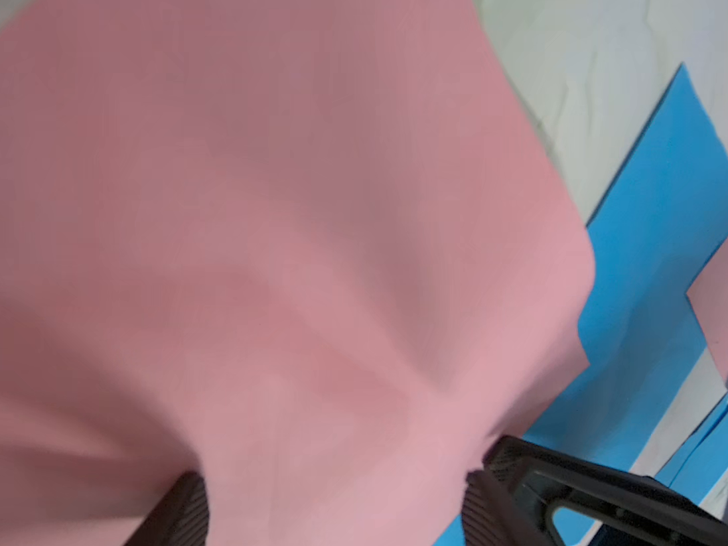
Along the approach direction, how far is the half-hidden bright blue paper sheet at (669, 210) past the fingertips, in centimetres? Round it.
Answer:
Only counting the approach direction, the half-hidden bright blue paper sheet at (669, 210) is forward of the fingertip plane by 8 centimetres.
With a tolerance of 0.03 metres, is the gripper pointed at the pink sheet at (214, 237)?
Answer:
no
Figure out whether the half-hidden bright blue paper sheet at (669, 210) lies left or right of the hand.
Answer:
The lateral correction needed for the half-hidden bright blue paper sheet at (669, 210) is to the right.
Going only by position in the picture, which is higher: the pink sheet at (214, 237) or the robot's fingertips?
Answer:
In the picture, the pink sheet at (214, 237) appears higher than the robot's fingertips.
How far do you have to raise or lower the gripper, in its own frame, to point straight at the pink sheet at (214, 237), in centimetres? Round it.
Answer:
The up/down offset of the pink sheet at (214, 237) from the tool axis, in the gripper frame, is 5 centimetres up.
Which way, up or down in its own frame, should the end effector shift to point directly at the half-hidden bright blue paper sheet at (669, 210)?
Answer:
For pointing at the half-hidden bright blue paper sheet at (669, 210), the required vertical shift in the tool frame is up.
